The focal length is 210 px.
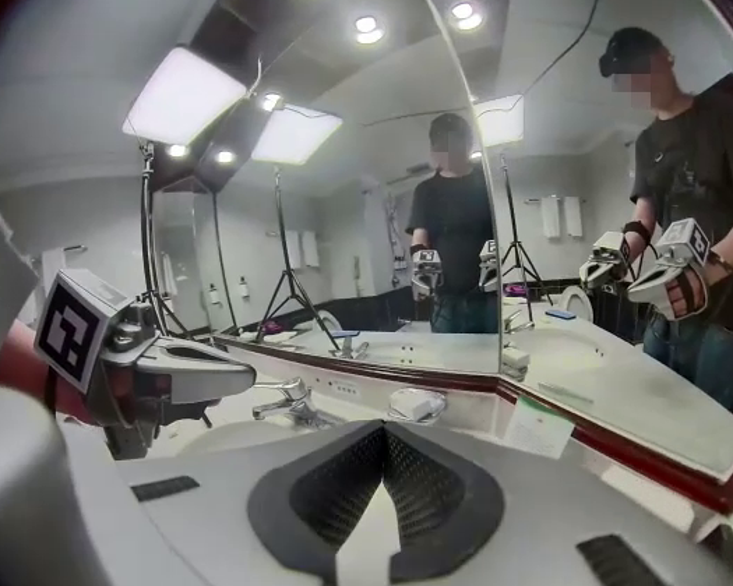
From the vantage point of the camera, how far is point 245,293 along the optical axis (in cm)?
158.1

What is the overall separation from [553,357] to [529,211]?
5.486ft

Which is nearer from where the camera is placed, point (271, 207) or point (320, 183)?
point (271, 207)

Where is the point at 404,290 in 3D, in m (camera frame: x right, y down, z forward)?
(0.491, -0.030, 2.709)

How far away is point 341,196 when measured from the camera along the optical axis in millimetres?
2198

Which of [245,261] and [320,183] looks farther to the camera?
[320,183]

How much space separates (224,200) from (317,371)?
168.6cm

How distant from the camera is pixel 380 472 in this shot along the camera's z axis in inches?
3.54

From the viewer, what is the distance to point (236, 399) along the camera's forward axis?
0.621m

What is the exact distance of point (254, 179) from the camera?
1.686m

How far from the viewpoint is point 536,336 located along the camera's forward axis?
697mm

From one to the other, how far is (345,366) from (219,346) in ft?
3.059

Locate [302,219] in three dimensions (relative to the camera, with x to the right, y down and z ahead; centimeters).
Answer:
(-67.3, -76.7, 213.0)

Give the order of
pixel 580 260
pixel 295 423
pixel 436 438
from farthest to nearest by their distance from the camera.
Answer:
1. pixel 580 260
2. pixel 295 423
3. pixel 436 438

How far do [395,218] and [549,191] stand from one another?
1.687 m

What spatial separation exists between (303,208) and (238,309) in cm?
122.7

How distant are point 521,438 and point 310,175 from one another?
2.441 metres

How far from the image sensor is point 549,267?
1528 mm

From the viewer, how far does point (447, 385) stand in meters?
0.351

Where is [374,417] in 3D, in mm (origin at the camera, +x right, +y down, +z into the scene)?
(15, 296, 447)

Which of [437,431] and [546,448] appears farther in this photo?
[546,448]

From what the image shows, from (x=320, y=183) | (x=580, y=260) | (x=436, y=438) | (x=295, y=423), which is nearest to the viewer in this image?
(x=436, y=438)

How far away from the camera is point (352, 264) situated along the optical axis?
2.252 meters
